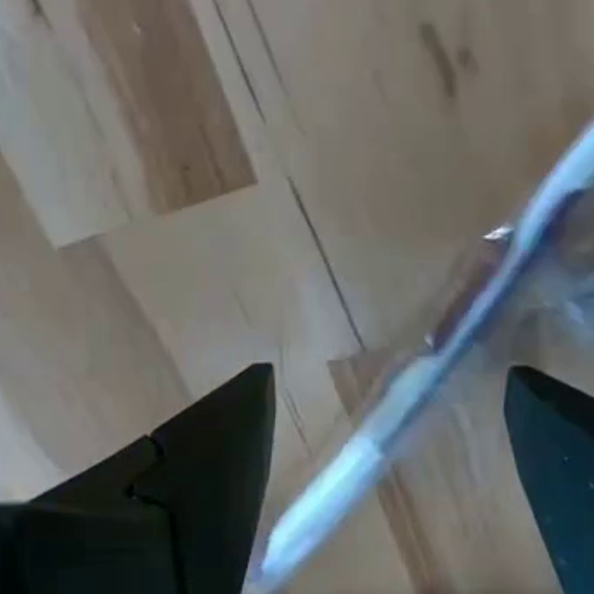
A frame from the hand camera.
Along the gripper's forward direction, how far do the fingertips have left to the wrapped toothbrush at (508, 316)?
1.7 centimetres.
Does aligning the hand with the wrapped toothbrush at (508, 316) involve moving right? Reply YES or NO.
YES.
